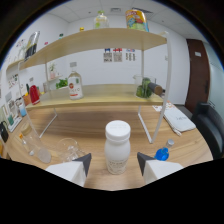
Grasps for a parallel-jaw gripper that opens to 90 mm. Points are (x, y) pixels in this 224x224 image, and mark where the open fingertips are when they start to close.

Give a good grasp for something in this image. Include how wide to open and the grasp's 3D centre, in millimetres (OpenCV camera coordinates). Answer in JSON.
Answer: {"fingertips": [[99, 142], [136, 143]], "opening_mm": 59, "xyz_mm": [9, 49, 134]}

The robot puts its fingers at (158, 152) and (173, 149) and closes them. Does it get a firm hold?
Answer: Yes

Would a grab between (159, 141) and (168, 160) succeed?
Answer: No

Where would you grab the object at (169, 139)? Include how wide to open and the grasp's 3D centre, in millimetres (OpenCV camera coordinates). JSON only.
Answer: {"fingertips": [[159, 145], [171, 153]], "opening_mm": 41, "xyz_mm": [134, 92, 172]}

